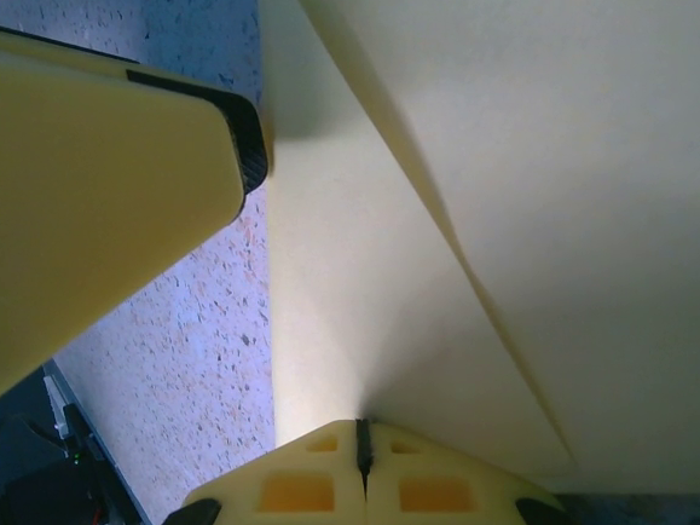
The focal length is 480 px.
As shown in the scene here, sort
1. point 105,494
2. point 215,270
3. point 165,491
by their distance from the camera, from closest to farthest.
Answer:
point 215,270, point 165,491, point 105,494

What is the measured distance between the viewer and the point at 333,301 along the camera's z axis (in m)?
0.094

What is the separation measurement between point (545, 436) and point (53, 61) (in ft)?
0.309

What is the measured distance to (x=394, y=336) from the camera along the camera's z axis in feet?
0.273

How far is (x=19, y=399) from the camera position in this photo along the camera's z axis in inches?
24.97

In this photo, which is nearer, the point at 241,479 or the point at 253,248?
the point at 241,479

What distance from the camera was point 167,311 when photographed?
17.9 centimetres

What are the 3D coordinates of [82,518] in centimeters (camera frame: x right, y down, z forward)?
(-21.9, 21.0, 38.4)

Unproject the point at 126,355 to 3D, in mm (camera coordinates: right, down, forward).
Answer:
(-118, 49, 250)

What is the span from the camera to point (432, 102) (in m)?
0.067

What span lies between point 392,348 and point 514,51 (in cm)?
5.1

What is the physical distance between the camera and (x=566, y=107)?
54 millimetres

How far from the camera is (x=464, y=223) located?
68 mm

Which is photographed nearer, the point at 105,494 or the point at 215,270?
the point at 215,270

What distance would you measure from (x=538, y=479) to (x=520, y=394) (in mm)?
13

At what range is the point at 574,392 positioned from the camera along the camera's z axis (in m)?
0.061

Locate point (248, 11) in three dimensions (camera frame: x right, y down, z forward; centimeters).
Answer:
(-2.0, -5.0, 9.5)

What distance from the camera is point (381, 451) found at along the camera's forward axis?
0.251 ft

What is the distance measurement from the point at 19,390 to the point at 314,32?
73.9 centimetres

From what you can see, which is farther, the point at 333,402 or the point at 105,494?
the point at 105,494

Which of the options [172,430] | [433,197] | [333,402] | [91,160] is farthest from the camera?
[172,430]

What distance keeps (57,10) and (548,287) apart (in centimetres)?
23.0

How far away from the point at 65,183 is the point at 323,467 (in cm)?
5.2
